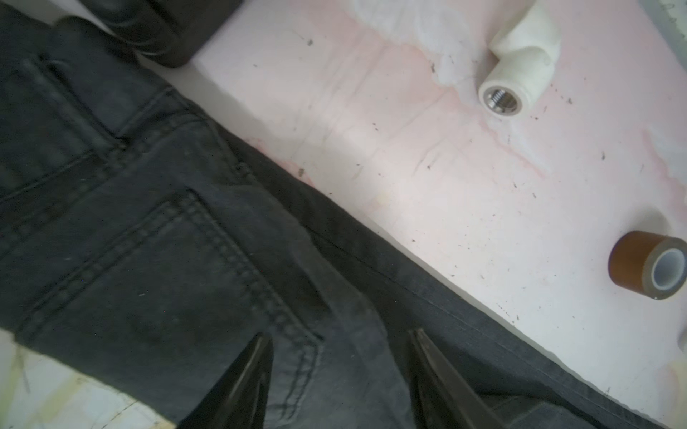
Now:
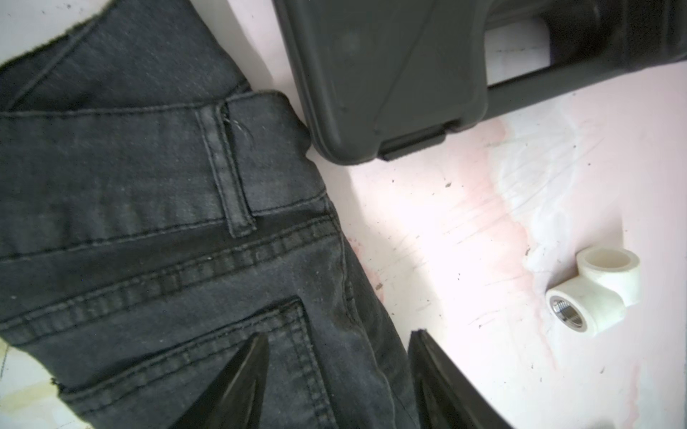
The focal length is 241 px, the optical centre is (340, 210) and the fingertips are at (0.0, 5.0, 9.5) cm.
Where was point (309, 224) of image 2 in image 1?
[167, 120]
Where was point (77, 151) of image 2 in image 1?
out of view
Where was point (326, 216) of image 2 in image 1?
[186, 111]
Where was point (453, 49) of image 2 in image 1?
out of view
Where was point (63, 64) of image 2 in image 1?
out of view
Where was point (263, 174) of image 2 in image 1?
[98, 92]
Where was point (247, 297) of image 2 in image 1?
[133, 200]
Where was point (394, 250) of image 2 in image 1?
[295, 131]
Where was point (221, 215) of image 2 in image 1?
[87, 146]
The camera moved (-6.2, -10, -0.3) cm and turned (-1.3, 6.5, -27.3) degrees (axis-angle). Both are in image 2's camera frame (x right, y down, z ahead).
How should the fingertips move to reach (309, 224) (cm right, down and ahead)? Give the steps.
In image 1: (167, 120)
Lens distortion: small
Corrected for the turn = (167, 120) rotated by (1.3, -6.5, 27.3) degrees = (191, 23)
Disparity in y = 23 - 224 = -201 px
Pixels from centre = 23 - 210 = -187 px
Depth = (focal length * move down - pixels from centre * move ahead) / disparity = (241 * (-10) - (-187) * (-0.3)) / (-201) = (-2410 - 56.1) / (-201) = -2466.1 / (-201) = 12.3 cm
Right of the camera = (x - centre x) * depth / focal length = (309 - 340) * 12.3 / 241 = -1.6 cm
Down from the camera = (y - centre y) * depth / focal length = (224 - 210) * 12.3 / 241 = 0.7 cm
From the fingertips = (right, down, depth) - fingertips = (-1.6, 0.7, 12.3) - (0.0, 5.0, 9.5) = (-1.6, -4.3, 2.8) cm
Is that point where the fingertips would close? no
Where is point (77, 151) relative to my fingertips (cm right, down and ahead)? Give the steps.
In image 1: out of view, so can't triangulate
Depth by eye: about 10.5 cm
Right of the camera: about -11.5 cm
Down from the camera: about -2.4 cm
From the fingertips = (right, down, depth) - fingertips = (-11.5, -2.4, 10.5) - (0.0, 5.0, 9.5) = (-11.5, -7.4, 1.0) cm
Is that point where the fingertips would close? no
